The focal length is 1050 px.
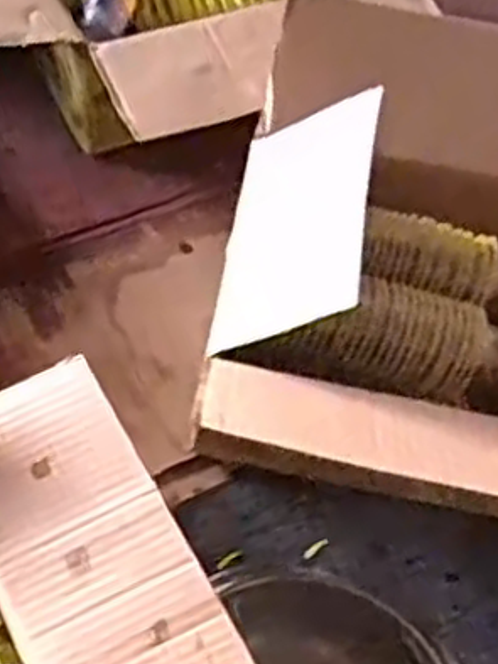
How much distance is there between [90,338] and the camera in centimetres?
92.7

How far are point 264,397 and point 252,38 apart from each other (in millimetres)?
433

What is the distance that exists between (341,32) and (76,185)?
0.296 m

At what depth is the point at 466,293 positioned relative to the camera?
33.99 inches

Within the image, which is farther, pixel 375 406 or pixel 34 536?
pixel 375 406

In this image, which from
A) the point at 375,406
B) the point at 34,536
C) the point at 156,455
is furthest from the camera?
the point at 156,455

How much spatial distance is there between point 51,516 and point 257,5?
22.02 inches

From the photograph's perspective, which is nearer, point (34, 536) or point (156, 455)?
point (34, 536)

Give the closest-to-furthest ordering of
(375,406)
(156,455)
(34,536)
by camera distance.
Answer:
(34,536) < (375,406) < (156,455)

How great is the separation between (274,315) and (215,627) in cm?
24.0

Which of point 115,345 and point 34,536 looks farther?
point 115,345

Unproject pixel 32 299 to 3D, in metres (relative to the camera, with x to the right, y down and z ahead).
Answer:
(-0.197, -0.029, 0.954)

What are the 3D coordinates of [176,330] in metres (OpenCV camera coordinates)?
(-0.065, -0.001, 0.933)

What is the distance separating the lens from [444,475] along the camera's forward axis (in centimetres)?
66.0

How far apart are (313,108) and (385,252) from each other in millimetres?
131

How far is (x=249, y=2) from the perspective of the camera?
1.031m

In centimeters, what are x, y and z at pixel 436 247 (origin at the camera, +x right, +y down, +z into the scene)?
(14.6, -6.4, 86.7)

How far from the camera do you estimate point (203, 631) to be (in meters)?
0.610

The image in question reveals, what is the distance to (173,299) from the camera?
0.962m

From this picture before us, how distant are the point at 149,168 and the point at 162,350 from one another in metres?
0.222

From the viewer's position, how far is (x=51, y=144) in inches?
41.38

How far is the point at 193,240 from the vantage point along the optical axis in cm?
100.4

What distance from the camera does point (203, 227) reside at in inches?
39.83
